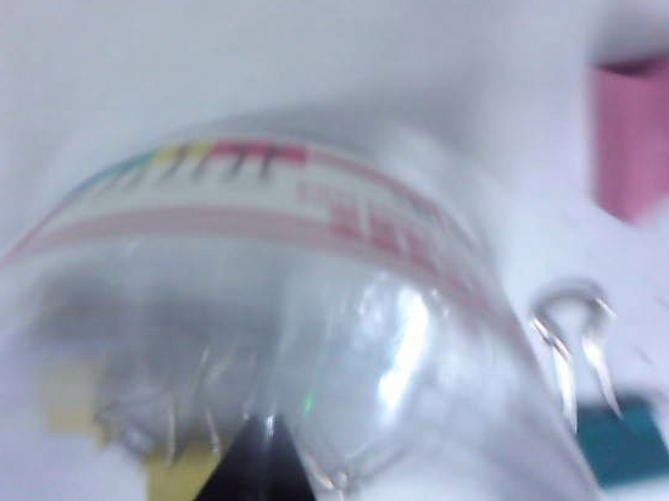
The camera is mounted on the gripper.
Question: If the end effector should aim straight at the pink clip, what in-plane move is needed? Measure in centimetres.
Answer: right 6.0 centimetres; up 4.7 centimetres

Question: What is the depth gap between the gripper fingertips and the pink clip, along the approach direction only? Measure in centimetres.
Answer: 2.0 centimetres

